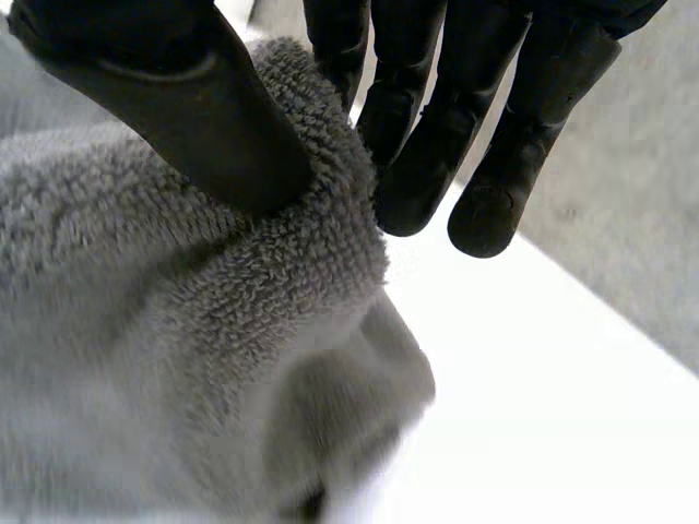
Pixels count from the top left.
Point column 665, row 269 is how far from the camera in centimetres?
Answer: 57.6 centimetres
Relative to point column 656, row 476, how far back does point column 692, row 400 sit in centimetres?
Answer: 9.8 centimetres
Which of these is closer to the viewer: point column 688, row 260 or point column 635, row 451?
Answer: point column 635, row 451
What's the distance from my viewpoint to point column 580, row 245 in centimetres?
Answer: 63.4 centimetres
In three-dimensional space, how far apart are point column 580, row 245 and point column 665, row 269 in centimetres?
Answer: 10.8 centimetres
